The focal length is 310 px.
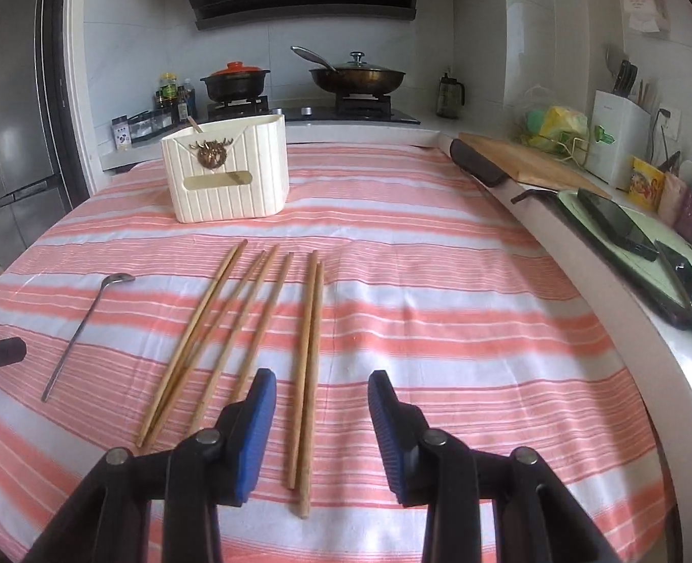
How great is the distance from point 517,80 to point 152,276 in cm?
103.0

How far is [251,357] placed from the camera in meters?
0.213

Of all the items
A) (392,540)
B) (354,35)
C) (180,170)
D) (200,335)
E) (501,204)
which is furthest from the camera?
(354,35)

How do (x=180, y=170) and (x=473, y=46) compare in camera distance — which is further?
(x=473, y=46)

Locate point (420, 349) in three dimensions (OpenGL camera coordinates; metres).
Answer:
(0.056, -0.050, -0.225)

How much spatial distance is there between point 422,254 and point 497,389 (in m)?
0.173

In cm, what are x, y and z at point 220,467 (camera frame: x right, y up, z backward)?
(-3.1, -4.7, -6.4)

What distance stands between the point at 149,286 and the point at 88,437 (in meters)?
0.173

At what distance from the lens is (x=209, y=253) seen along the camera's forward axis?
1.070ft

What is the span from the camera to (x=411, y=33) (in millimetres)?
987

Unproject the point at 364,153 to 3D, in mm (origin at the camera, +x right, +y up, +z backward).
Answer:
(45, 296, -679)

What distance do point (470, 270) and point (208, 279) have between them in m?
0.267

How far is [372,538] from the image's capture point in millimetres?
116

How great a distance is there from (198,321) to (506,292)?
286 mm

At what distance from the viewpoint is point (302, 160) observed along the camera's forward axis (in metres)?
0.632

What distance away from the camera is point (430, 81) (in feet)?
3.649

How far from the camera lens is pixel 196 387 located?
18.8 cm

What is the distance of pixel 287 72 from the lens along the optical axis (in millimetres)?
1094

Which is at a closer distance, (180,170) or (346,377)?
(346,377)

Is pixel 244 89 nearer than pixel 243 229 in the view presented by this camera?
No

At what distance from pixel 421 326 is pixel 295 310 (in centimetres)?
10.5

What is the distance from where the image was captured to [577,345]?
0.225 meters

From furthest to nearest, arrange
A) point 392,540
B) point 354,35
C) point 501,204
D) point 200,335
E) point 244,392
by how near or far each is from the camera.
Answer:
point 354,35 → point 501,204 → point 200,335 → point 244,392 → point 392,540
